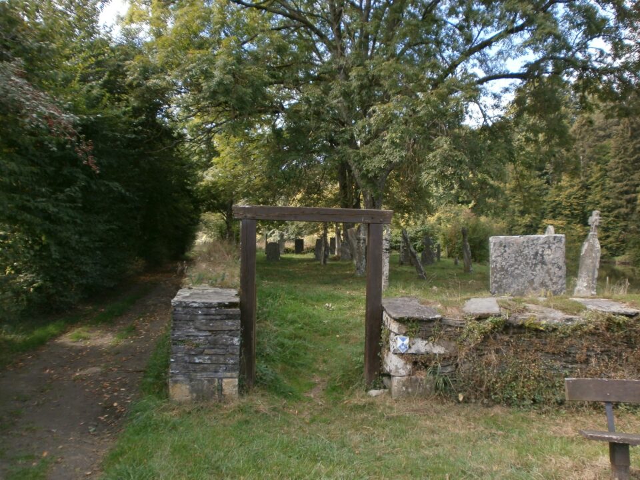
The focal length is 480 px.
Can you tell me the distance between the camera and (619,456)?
12.4 feet

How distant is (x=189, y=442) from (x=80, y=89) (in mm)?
9634

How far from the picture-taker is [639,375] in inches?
229

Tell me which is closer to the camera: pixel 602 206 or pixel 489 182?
pixel 489 182

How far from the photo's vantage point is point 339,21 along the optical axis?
16734 millimetres

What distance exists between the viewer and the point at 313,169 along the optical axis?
56.0 ft

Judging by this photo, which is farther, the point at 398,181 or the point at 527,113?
the point at 398,181

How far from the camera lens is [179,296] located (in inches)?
244

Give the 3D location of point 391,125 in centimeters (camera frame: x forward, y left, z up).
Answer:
(1232, -183, 295)

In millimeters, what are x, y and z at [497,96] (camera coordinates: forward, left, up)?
(15453, -5733, 4653)

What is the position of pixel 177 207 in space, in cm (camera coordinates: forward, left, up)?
(1855, 553, 128)

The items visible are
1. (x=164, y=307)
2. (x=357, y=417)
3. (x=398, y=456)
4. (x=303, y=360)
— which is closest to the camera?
(x=398, y=456)

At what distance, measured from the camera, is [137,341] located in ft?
29.4

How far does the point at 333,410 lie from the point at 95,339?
224 inches

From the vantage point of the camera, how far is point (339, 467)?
14.1 ft

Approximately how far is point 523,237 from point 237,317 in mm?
6285

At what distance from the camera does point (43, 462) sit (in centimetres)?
452

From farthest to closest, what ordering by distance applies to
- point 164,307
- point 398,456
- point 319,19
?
point 319,19
point 164,307
point 398,456

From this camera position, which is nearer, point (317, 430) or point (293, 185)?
point (317, 430)

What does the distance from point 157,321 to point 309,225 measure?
14558 mm

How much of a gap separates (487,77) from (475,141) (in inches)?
139

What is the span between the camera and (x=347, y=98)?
47.9ft

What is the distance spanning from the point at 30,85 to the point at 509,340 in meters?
6.84
